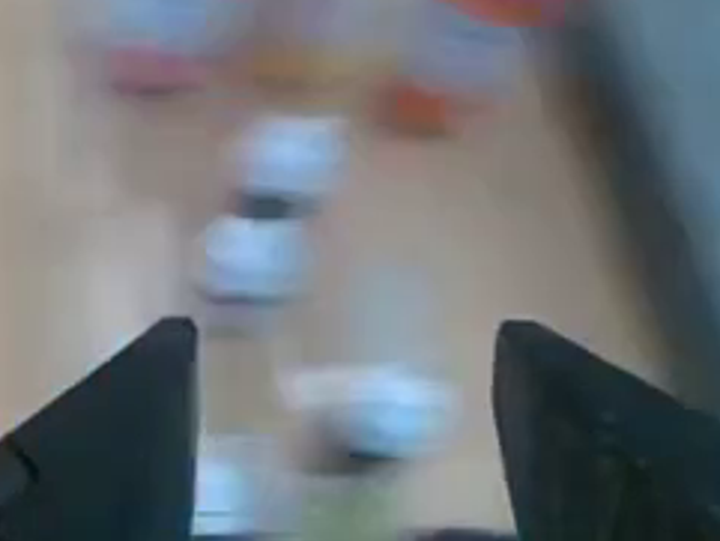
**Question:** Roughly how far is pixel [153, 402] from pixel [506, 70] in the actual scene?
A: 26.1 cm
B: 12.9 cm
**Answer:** A

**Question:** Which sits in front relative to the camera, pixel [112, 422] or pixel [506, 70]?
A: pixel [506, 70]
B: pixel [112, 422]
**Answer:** B

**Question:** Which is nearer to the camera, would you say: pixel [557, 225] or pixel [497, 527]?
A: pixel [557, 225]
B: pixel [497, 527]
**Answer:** B

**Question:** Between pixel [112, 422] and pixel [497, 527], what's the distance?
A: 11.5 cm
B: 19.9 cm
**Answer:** B

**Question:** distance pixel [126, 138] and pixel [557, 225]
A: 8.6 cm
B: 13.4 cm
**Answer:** B

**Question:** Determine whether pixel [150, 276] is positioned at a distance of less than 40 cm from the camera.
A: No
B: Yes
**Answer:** B

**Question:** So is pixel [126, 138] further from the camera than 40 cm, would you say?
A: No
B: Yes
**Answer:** A

